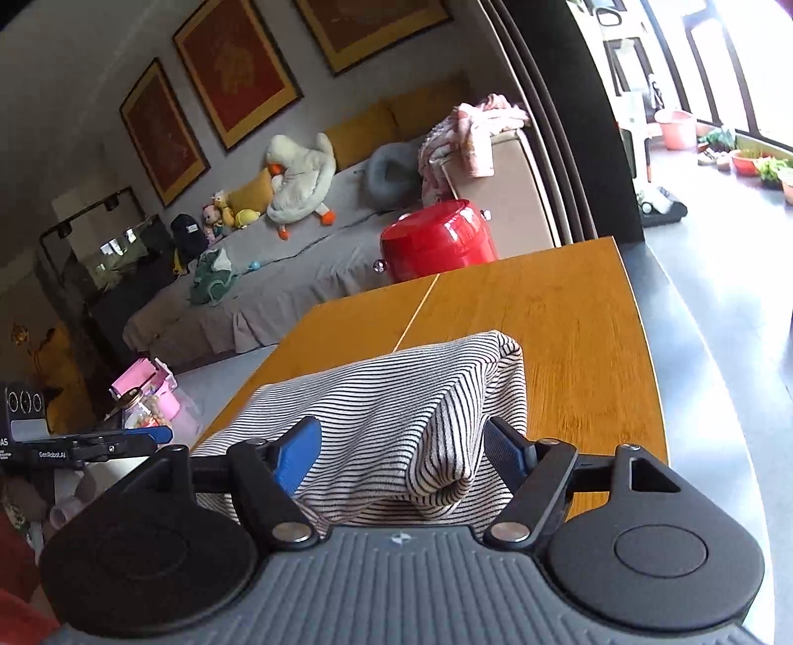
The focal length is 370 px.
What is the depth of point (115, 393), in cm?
99.2
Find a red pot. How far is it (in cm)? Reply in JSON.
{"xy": [447, 236], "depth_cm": 73.9}
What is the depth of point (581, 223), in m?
1.087
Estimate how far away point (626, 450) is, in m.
0.078
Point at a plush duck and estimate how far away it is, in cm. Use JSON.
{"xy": [301, 171], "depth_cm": 178.9}
